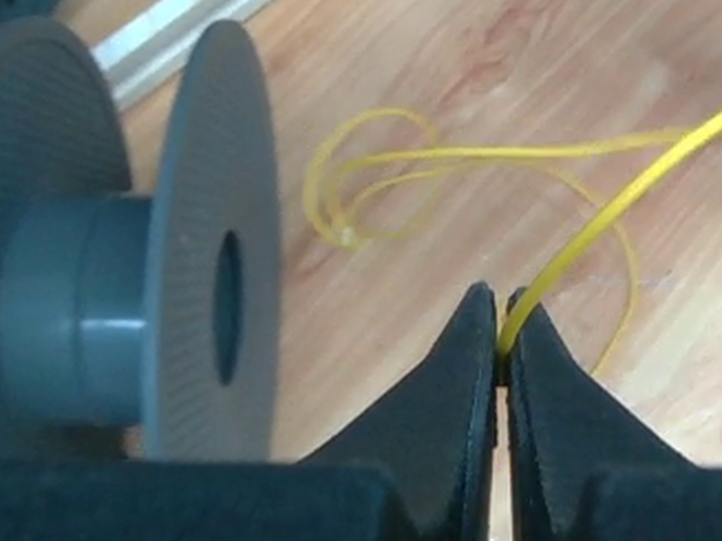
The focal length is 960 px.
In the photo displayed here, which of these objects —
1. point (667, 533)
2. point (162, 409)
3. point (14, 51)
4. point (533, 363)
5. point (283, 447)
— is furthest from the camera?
point (283, 447)

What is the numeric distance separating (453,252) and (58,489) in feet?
1.377

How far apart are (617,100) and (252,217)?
0.706 feet

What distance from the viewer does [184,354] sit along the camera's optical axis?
267mm

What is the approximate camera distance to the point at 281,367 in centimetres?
44.3

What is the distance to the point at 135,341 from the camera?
1.007 ft

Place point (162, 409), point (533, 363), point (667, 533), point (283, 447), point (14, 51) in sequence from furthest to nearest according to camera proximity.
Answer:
1. point (283, 447)
2. point (14, 51)
3. point (162, 409)
4. point (533, 363)
5. point (667, 533)

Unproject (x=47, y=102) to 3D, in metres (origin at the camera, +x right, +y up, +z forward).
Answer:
(-0.104, 0.057, 0.336)

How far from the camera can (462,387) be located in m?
0.100

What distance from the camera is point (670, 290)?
0.439 m

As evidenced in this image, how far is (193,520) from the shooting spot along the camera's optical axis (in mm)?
35

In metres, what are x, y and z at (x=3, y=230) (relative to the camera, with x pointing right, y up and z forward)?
(-0.108, 0.013, 0.311)

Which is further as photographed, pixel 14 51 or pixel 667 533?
pixel 14 51

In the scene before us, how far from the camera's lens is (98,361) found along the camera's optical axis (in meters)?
0.307

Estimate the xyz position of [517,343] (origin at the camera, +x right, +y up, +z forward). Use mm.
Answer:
(19, -9, 114)

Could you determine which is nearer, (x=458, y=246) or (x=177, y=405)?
(x=177, y=405)

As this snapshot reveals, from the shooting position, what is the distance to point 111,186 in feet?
1.292

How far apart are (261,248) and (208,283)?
0.068m

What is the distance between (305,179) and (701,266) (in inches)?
7.66

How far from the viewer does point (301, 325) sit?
0.448m

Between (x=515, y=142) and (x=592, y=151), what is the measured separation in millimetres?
39

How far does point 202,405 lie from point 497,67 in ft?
0.861

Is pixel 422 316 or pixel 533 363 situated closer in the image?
pixel 533 363
